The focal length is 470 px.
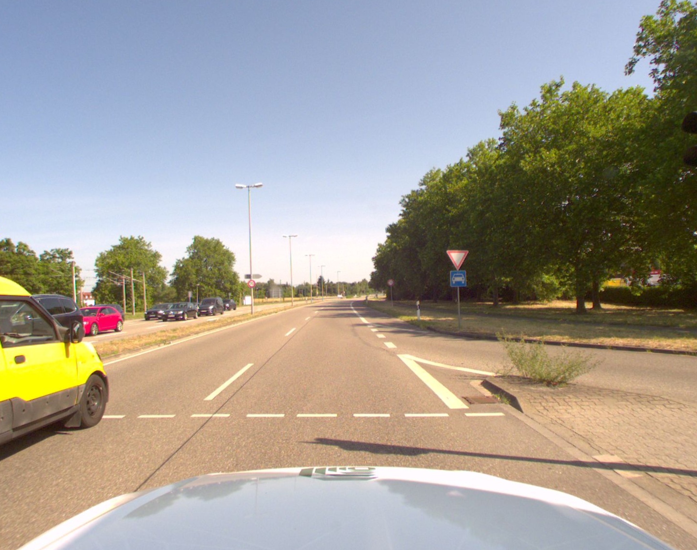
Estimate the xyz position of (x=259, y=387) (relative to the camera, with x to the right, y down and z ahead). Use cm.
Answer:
(-150, 187, 774)

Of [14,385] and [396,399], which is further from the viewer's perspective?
[396,399]

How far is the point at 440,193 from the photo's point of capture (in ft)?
150

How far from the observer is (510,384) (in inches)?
282

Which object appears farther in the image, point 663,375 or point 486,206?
point 486,206

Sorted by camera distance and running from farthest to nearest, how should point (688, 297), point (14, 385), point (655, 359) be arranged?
point (688, 297), point (655, 359), point (14, 385)

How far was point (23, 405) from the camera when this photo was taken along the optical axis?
4.26m

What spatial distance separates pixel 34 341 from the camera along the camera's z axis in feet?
14.1

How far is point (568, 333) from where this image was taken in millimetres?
14823

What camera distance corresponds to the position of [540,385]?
282 inches

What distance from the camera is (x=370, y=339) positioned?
52.3 feet

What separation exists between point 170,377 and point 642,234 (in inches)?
1199

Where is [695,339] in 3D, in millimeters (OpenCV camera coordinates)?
(9138, 1701, 12705)

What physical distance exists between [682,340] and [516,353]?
23.6 feet

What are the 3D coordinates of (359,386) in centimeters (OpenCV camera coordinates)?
(16, 182, 767)

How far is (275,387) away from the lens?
25.1 feet

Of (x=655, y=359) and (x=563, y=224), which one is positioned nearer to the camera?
(x=655, y=359)

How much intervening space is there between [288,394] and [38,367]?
141 inches

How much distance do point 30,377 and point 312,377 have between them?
5038 millimetres

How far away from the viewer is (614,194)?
2726 centimetres

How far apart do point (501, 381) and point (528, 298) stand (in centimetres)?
5784

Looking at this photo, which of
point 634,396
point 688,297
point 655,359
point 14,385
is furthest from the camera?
point 688,297

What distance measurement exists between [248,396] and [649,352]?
365 inches
